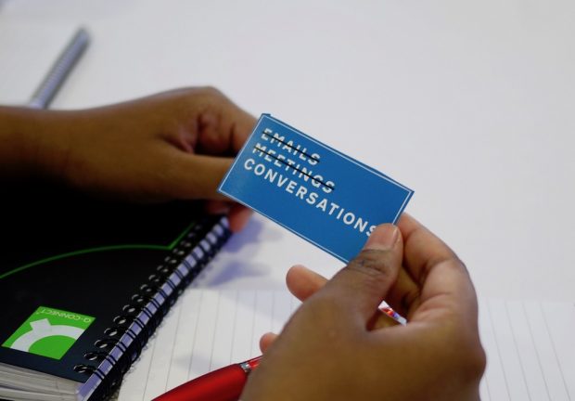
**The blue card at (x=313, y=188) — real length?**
0.080 m or so.

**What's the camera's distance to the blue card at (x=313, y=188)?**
0.453 m or so.

